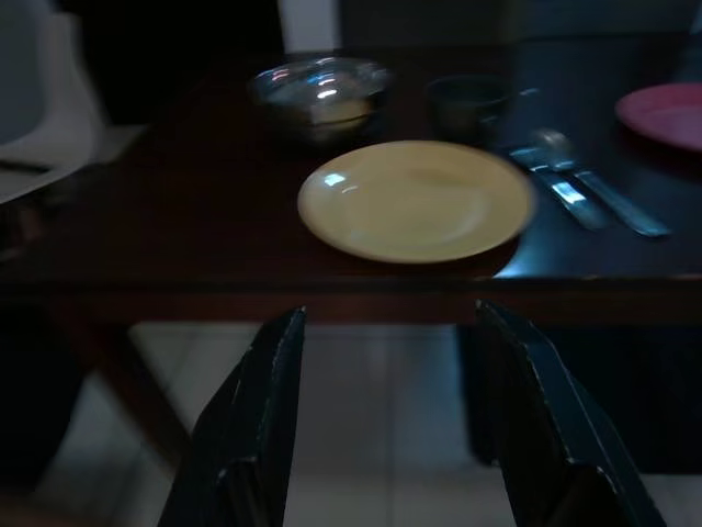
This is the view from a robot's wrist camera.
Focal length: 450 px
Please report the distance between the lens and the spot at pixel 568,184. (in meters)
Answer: Looks like 0.42 m.
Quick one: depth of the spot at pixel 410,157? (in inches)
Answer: Approximately 18 in.
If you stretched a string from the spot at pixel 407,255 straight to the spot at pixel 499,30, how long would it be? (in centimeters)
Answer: About 74 cm apart.
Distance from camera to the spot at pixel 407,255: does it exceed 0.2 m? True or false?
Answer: true
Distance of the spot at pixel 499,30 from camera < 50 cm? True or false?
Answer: false
